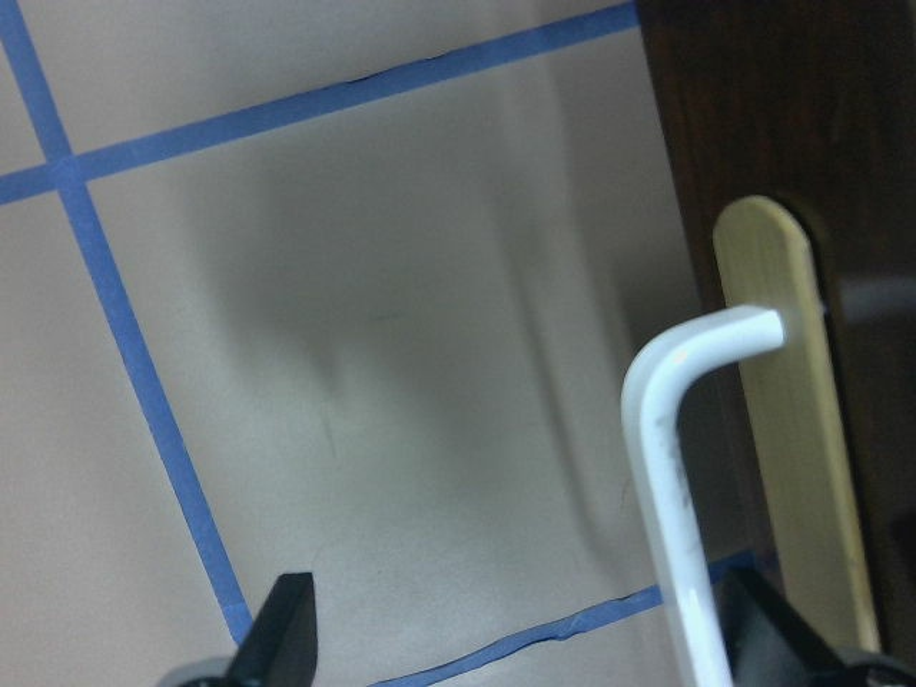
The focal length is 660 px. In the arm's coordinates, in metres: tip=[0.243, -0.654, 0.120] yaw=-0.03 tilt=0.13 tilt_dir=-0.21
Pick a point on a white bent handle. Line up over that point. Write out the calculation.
White bent handle: at (671, 471)
Going straight down, the gripper lands at: (454, 442)
Offset right in the image ≈ 0.038 m
Offset up in the image ≈ 0.027 m (as if seen from straight overhead; perspective puts the point's pixel below the landing spot)
Image right, in the arm's axes = (cos(yaw), sin(yaw)) = (cos(-0.03), sin(-0.03)) = (1.000, -0.030)
Image up, in the arm's axes = (-sin(yaw), cos(yaw)) = (0.030, 1.000)
Move = offset right × image right + offset up × image up = 0.038 × (1.000, -0.030) + 0.027 × (0.030, 1.000) = (0.039, 0.026) m
Target = tip + move = (0.243, -0.654) + (0.039, 0.026) = (0.282, -0.628) m
Length of the move = √(0.039² + 0.026²) = 0.047 m
Lined up before the move (within 0.02 m)? 0.047 ≥ 0.02, so no
